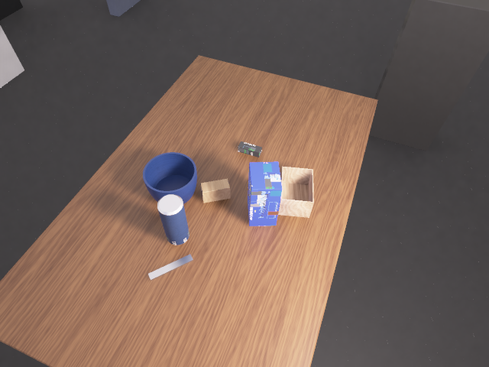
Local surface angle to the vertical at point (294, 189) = 90 degrees
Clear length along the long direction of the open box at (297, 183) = 99 millimeters
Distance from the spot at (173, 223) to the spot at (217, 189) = 164 millimeters
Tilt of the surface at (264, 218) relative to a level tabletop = 90 degrees
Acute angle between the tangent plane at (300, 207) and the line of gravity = 0 degrees
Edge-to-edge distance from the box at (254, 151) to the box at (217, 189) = 135 millimeters
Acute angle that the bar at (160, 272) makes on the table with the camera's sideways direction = 29 degrees
